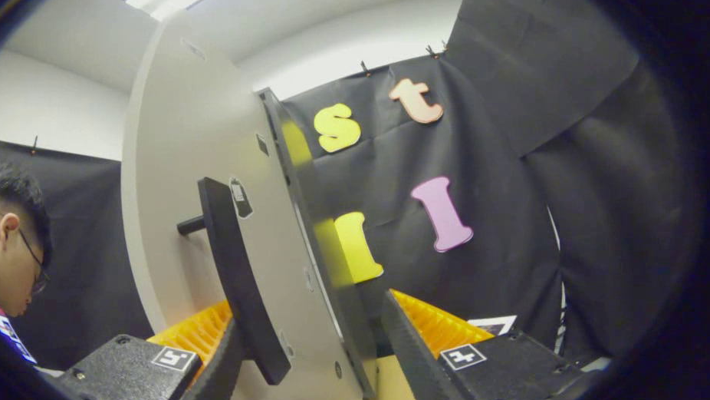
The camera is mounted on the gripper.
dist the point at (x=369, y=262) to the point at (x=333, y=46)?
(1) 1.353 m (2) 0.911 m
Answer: 1
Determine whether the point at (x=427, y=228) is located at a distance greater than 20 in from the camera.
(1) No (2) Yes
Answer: 2
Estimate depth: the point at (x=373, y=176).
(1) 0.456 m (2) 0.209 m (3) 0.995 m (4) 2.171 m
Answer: 3
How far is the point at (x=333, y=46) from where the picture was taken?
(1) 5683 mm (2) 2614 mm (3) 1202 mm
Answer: 3
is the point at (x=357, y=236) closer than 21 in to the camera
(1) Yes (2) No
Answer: 2
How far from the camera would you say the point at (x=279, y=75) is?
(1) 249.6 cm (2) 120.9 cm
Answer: 2
